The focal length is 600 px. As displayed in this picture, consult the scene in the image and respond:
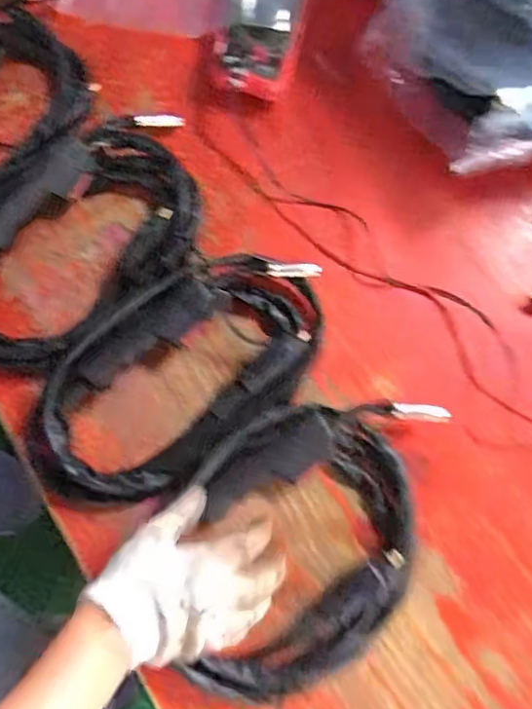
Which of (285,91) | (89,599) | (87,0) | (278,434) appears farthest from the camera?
(87,0)

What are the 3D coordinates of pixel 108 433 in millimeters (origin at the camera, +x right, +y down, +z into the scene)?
(-170, 85, 650)

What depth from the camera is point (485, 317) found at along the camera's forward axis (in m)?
0.686

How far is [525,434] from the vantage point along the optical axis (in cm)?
66.9

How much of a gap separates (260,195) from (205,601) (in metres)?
0.441

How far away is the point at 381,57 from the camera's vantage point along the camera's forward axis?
2.315ft

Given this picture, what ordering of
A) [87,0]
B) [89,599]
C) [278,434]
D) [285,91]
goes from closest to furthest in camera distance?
[89,599] → [278,434] → [285,91] → [87,0]

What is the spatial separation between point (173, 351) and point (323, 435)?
18.1 cm

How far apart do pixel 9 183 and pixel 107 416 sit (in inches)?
11.41

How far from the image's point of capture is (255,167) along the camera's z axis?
27.89 inches

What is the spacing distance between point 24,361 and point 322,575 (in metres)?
0.377

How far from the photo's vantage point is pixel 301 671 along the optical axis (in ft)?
1.900

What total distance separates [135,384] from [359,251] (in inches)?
11.71

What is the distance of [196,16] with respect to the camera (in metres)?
0.783

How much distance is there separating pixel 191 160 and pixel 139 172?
2.63 inches

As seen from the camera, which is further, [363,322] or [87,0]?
[87,0]

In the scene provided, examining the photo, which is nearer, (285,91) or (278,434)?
(278,434)

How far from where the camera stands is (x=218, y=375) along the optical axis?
0.653m

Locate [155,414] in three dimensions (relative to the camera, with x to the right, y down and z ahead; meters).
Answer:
(-0.120, 0.064, 0.650)

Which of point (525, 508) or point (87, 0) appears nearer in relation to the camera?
point (525, 508)

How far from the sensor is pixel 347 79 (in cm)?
72.2

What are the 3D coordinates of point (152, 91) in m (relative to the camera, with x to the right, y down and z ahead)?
(-0.141, -0.328, 0.726)

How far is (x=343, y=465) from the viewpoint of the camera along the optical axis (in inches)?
25.48
